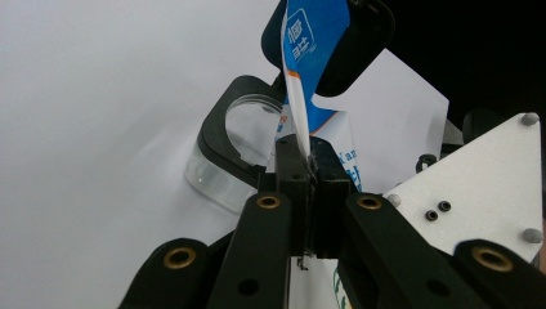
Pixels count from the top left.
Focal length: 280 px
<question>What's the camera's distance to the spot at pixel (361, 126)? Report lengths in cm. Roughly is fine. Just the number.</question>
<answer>36</answer>
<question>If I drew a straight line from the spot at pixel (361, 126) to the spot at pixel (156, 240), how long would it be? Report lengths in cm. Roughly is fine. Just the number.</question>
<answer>27</answer>
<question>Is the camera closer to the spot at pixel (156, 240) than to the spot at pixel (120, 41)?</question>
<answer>Yep.</answer>
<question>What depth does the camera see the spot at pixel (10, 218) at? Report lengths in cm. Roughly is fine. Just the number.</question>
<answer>18</answer>
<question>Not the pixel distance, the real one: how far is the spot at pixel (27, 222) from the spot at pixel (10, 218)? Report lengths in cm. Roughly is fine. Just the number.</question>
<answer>1</answer>
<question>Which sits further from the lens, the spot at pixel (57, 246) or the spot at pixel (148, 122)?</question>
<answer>spot at pixel (148, 122)</answer>
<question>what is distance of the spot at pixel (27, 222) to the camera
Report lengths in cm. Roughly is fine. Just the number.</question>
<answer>18</answer>
